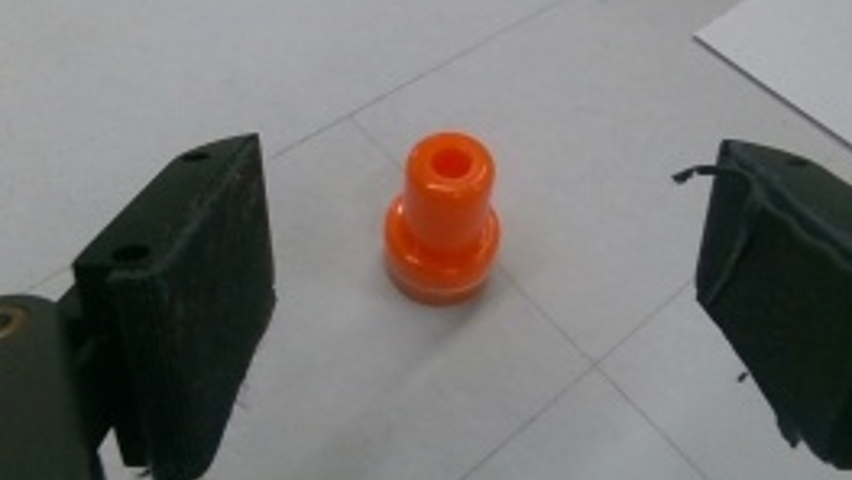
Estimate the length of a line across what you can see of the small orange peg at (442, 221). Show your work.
Physical size ≈ 3.6 cm
Edge pixels: (442, 134), (442, 303)
Apparent size = 303 − 134 = 169 px
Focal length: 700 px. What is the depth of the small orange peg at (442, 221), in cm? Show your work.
Depth = focal length × physical size ÷ apparent size = 700 × 3.6 ÷ 169 = 14.9 cm
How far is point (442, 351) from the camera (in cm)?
14.9
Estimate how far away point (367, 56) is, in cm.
19.5
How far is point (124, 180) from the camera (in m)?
0.166
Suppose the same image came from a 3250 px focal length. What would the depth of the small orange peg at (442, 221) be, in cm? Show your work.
Depth = focal length × physical size ÷ apparent size = 3250 × 3.6 ÷ 169 = 69.2 cm
